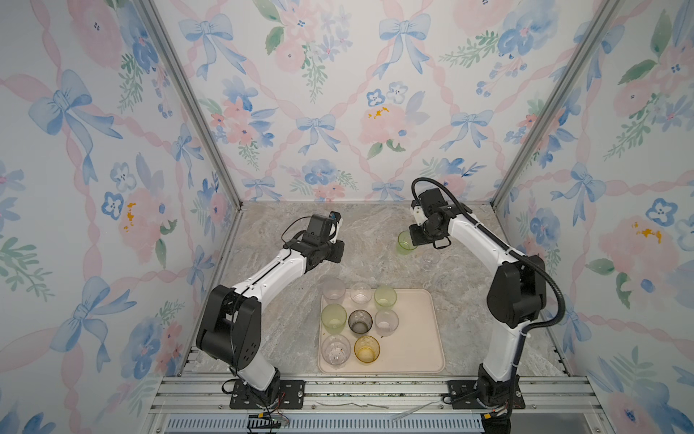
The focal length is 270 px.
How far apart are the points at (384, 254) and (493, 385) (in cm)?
55.1
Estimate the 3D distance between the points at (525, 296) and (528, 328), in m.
0.082
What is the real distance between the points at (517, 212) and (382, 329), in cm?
76.4
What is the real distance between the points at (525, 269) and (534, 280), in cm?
4.0
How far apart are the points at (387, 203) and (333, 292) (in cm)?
53.6
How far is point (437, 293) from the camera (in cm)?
96.3
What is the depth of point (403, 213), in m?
1.221
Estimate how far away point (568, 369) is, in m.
0.851
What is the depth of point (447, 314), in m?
0.915
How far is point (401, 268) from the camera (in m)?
1.030
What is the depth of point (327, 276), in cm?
100.7
